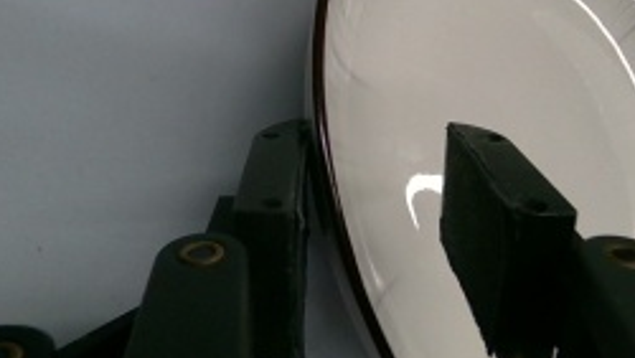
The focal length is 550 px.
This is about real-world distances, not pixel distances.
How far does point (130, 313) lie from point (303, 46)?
0.261 ft

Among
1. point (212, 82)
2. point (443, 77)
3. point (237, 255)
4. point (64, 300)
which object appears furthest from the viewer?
point (443, 77)

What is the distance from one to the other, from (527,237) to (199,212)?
2.51 inches

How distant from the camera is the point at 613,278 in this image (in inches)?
2.52

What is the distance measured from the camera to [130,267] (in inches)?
3.99

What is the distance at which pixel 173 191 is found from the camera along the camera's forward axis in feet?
0.35

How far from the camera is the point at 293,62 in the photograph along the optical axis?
0.419 feet

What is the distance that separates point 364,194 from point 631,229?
0.356 feet

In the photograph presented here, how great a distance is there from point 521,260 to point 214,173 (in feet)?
0.21

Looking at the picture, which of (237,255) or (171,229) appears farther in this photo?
(171,229)

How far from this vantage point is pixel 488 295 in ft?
0.26

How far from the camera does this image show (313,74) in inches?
3.26

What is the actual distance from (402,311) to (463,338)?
0.79 inches

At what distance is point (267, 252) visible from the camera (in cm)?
7.2

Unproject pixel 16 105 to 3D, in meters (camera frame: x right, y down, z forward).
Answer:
(-0.053, -0.013, 0.097)

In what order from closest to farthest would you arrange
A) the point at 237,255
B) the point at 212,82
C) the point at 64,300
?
the point at 237,255
the point at 64,300
the point at 212,82

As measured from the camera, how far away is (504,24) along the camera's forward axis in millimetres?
163

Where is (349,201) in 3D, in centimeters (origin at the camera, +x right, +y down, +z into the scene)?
(0.7, 0.5, 12.0)

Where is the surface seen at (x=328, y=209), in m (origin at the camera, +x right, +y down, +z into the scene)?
(0.002, 0.004, 0.080)

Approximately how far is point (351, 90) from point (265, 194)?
55mm

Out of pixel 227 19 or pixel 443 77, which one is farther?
pixel 443 77

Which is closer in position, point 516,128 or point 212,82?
point 212,82

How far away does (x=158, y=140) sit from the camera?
108 millimetres
